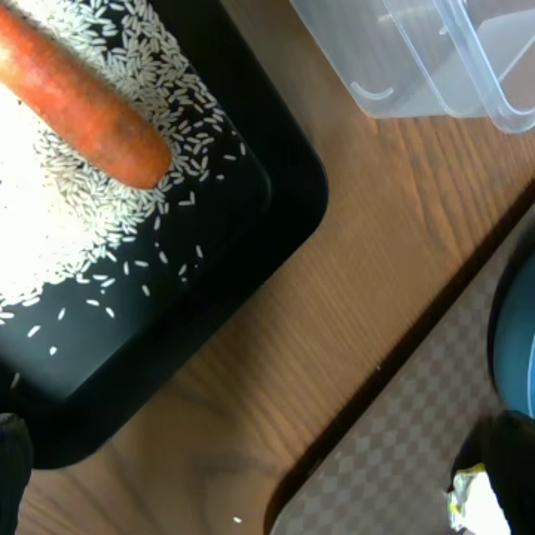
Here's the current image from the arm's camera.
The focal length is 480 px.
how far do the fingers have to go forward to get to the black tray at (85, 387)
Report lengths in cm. 11.4 cm.
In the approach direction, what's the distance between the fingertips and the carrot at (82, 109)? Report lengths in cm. 12.6 cm.
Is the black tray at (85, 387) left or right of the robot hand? Left.
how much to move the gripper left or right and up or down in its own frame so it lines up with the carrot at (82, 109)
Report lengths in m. Left 0.069 m / up 0.045 m.
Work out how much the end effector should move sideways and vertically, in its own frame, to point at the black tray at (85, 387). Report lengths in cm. Left 8.4 cm / down 8.2 cm.
